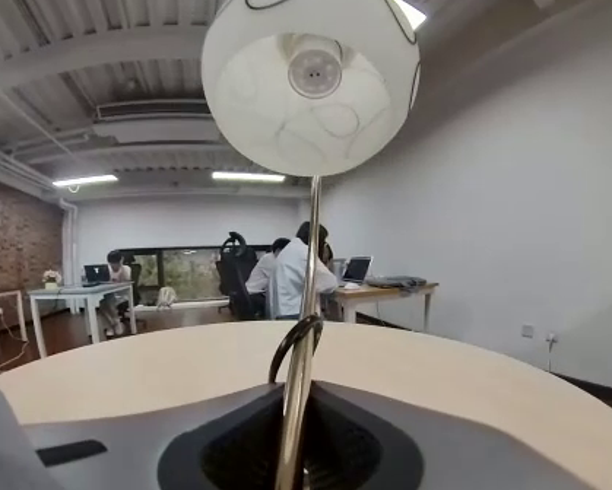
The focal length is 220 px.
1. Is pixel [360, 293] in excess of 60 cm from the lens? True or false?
true
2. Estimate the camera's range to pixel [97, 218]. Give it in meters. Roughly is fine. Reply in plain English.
The camera is separated from pixel [97, 218] by 3.65 m.
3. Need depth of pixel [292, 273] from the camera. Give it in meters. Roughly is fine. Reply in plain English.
The estimated depth of pixel [292, 273] from the camera is 1.33 m.
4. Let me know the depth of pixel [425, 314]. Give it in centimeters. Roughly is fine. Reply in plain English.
The z-distance from the camera to pixel [425, 314] is 149 cm.
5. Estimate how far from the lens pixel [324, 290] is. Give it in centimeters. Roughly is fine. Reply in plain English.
Measured from the camera, pixel [324, 290] is 129 cm away.
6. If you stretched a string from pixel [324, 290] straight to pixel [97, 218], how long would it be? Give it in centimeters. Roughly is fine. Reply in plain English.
The actual distance between pixel [324, 290] and pixel [97, 218] is close to 521 cm.
